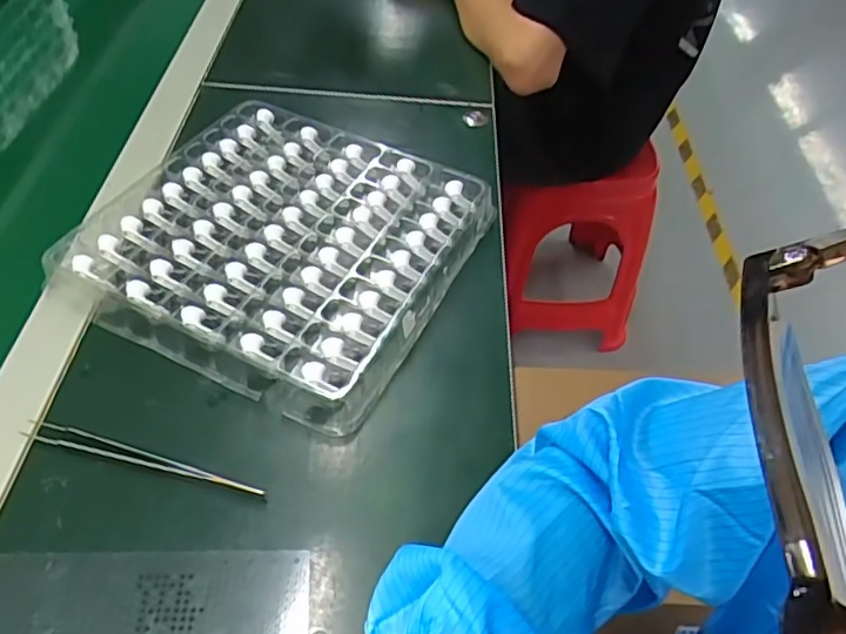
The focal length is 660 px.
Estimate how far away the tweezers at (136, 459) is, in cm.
39.6
